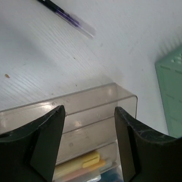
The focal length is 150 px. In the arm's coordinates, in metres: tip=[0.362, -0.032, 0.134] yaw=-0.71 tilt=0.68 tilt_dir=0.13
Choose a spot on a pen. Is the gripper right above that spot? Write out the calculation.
Pen: pixel (67, 17)
Spot straight below the gripper: (58, 78)
Gap right in the image ≈ 0.020 m
Gap up in the image ≈ 0.091 m
Image right, in the arm's axes = (cos(yaw), sin(yaw)) = (cos(-0.71), sin(-0.71)) = (0.758, -0.652)
Image up, in the arm's axes = (-sin(yaw), cos(yaw)) = (0.652, 0.758)
Move = gap right * image right + gap up * image up = 0.020 * (0.758, -0.652) + 0.091 * (0.652, 0.758) = (0.074, 0.056) m
Goal = tip + move = (0.362, -0.032) + (0.074, 0.056) = (0.436, 0.024) m
Distance to move = sqrt(0.074^2 + 0.056^2) = 0.093 m
Lined up (within 0.02 m)? 0.093 >= 0.02, so no
